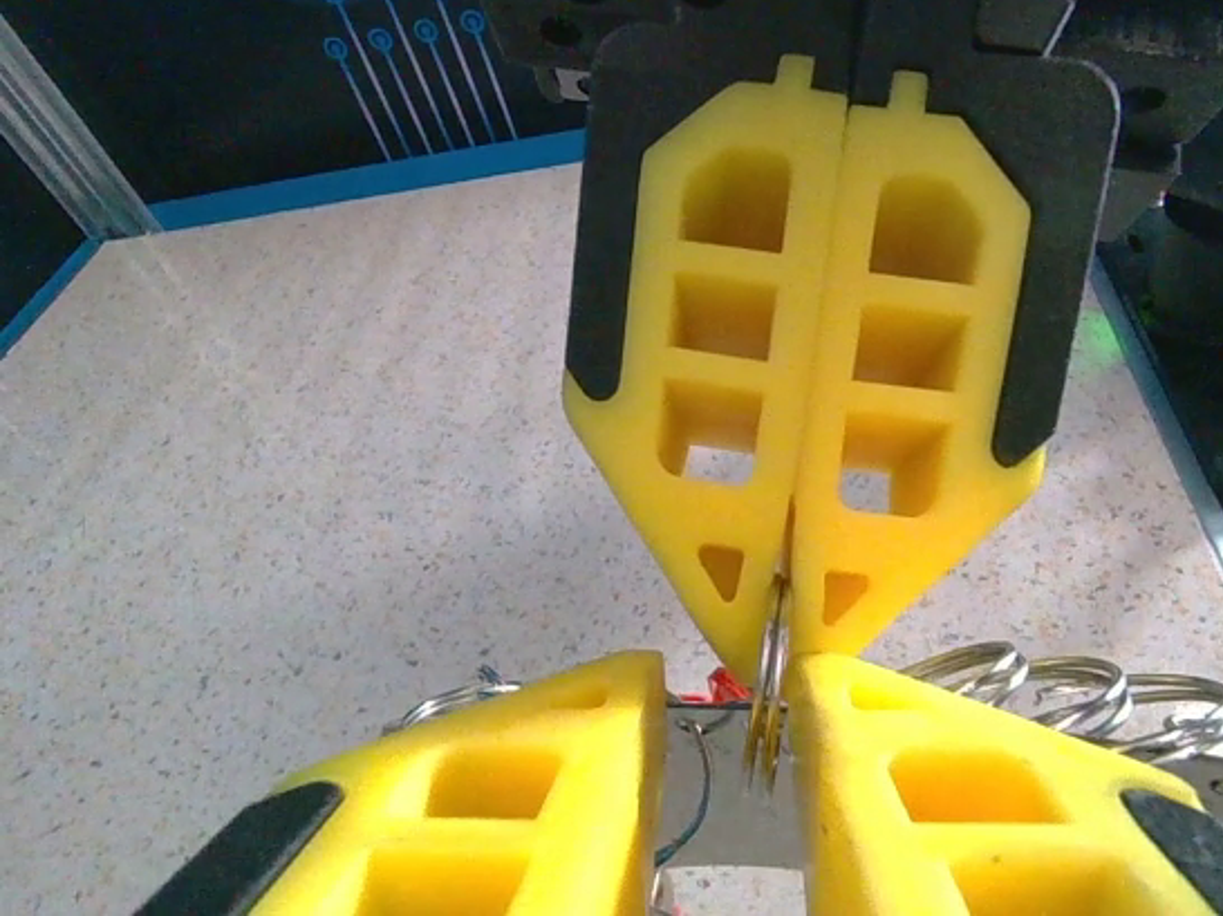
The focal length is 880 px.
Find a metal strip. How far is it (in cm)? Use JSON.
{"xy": [41, 126], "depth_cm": 67.1}
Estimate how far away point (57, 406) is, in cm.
54.3
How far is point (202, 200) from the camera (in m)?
0.733
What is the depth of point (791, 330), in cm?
8.8
